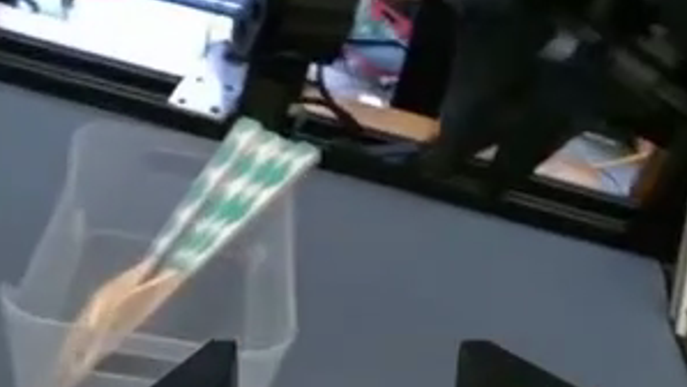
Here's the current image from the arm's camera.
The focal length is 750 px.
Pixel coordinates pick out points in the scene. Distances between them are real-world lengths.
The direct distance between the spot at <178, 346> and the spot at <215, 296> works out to 6.1in.
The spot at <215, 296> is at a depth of 19.0in.
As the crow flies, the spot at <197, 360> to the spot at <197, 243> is 13.5in.
